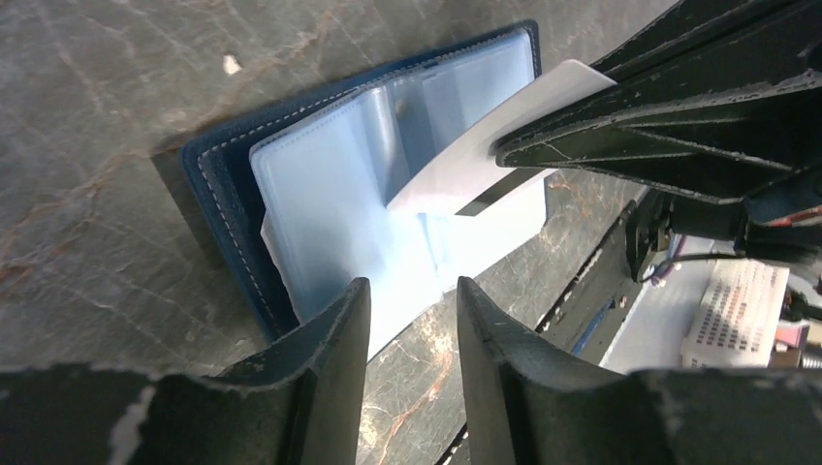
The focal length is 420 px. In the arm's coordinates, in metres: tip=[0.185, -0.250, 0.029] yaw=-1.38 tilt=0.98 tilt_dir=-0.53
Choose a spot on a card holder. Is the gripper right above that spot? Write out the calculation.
Card holder: at (215, 154)
Spot straight below the gripper: (382, 276)
Offset right in the picture ≈ -0.056 m
Offset up in the picture ≈ 0.047 m
Picture right, in the arm's axes = (cos(yaw), sin(yaw)) = (cos(-1.38), sin(-1.38)) = (0.190, -0.982)
Picture up, in the arm's axes = (-sin(yaw), cos(yaw)) = (0.982, 0.190)
Move = offset right * picture right + offset up * picture up = -0.056 * (0.190, -0.982) + 0.047 * (0.982, 0.190) = (0.036, 0.064) m
Target = tip + move = (0.185, -0.250) + (0.036, 0.064) = (0.221, -0.186) m
Distance to move = sqrt(0.036^2 + 0.064^2) = 0.073 m
Lined up (within 0.02 m)? 0.073 >= 0.02, so no
